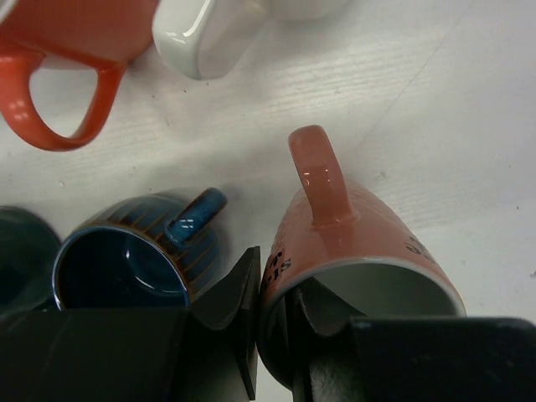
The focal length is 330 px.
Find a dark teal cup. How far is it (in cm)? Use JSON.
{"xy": [135, 260], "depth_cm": 22.3}
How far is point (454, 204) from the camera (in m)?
0.200
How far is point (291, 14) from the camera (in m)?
0.182
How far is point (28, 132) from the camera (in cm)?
12.5
